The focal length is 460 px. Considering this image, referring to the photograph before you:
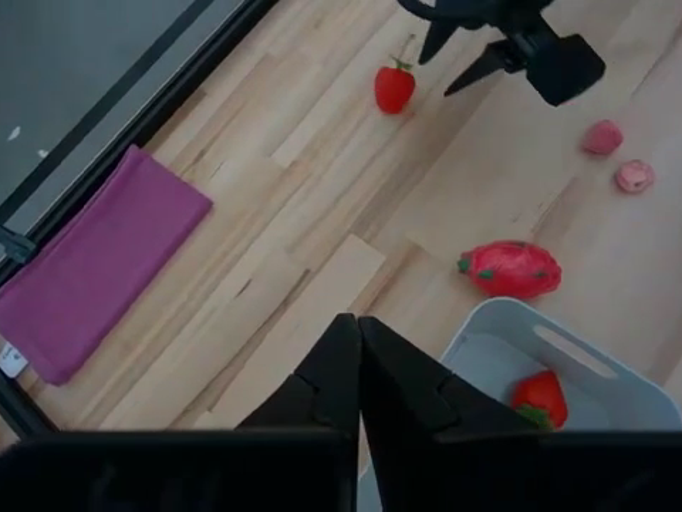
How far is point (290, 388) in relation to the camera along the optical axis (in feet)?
0.228

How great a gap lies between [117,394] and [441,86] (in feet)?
1.428

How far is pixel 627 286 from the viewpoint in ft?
1.294

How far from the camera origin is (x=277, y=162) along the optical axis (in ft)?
1.539

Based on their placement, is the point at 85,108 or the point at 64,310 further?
the point at 85,108

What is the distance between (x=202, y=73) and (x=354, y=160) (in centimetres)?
20.7

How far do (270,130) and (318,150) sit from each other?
0.059 meters

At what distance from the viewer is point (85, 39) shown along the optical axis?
5.767ft

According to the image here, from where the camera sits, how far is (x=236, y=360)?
0.406 m

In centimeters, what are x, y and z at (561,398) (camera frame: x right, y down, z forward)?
(16.5, 10.7, 35.2)

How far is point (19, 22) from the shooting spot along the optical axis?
1827mm

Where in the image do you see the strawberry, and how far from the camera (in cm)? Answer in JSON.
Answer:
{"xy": [394, 86], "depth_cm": 44.9}

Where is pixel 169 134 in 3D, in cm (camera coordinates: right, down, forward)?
(-18.9, -13.3, 49.5)

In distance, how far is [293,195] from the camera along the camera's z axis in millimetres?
455

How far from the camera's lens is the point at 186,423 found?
391 millimetres

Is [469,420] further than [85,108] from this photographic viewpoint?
No

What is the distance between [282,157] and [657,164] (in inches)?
13.70

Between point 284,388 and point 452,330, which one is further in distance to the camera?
point 452,330
